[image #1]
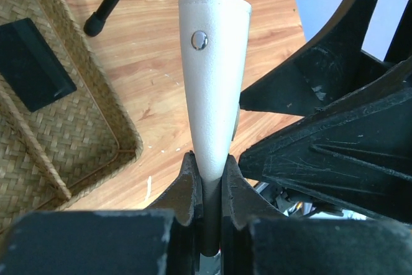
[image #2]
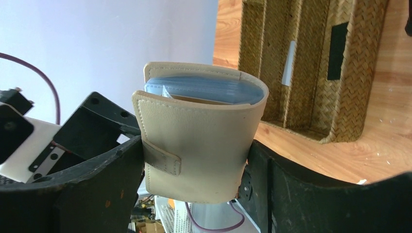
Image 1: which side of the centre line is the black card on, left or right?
left
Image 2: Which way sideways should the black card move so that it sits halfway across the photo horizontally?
left
